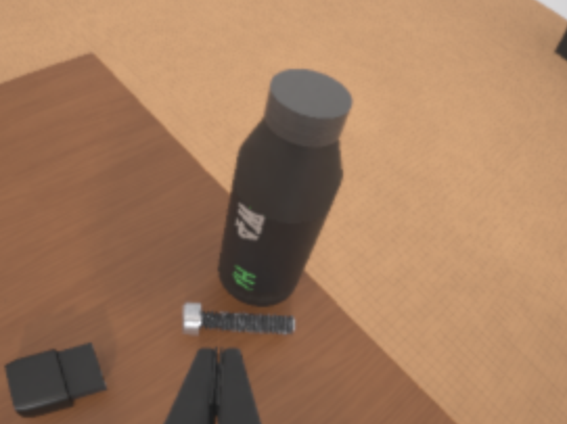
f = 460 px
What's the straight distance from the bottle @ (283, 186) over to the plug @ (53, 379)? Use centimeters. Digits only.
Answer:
12.4
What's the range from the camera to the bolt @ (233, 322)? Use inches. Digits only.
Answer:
8.2
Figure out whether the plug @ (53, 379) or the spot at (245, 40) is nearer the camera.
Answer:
plug @ (53, 379)
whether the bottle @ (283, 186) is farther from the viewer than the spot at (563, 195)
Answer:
No
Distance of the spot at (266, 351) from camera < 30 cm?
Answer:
Yes
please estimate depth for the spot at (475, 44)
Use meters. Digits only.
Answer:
2.232
